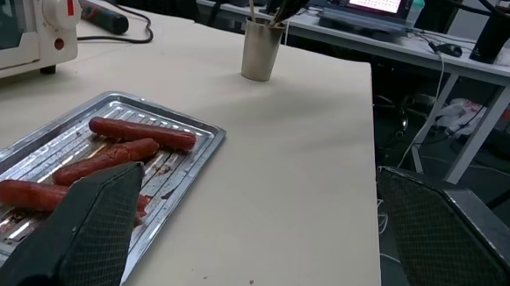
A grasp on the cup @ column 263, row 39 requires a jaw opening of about 5.0 centimetres.
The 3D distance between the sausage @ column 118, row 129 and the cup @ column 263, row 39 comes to 27.9 centimetres.
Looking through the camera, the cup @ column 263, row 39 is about 49.7 centimetres away.
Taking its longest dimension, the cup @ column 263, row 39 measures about 8.7 centimetres.
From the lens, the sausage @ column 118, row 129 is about 30.5 centimetres away.
